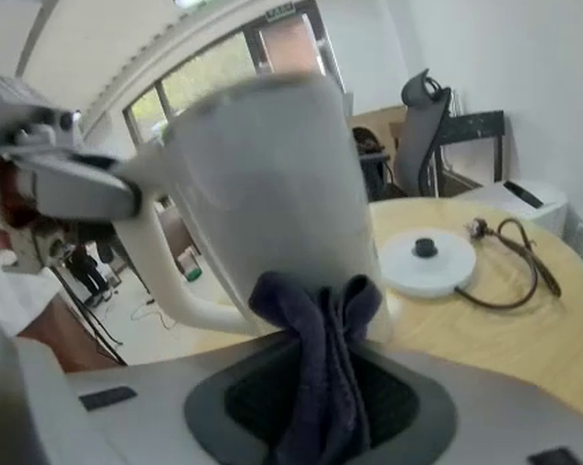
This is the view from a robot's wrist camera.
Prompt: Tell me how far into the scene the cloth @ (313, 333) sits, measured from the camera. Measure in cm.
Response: 9.5 cm

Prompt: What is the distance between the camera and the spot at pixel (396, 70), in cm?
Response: 158.5 cm

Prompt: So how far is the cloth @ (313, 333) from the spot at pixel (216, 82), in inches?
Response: 128.7 in

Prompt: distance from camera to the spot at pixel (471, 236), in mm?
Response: 243 mm

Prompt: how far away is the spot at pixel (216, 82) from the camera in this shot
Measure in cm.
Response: 237.7 cm

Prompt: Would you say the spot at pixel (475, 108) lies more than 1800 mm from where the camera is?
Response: No

